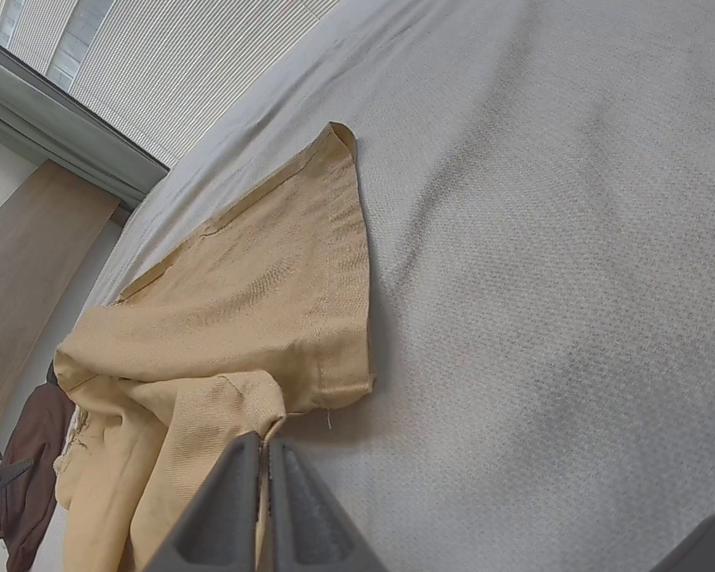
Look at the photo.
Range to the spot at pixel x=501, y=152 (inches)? 6.1
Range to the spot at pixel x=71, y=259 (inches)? 34.9
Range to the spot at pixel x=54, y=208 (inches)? 34.8
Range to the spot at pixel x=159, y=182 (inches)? 44.2
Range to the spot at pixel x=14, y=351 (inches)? 24.8
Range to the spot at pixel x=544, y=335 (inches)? 4.2
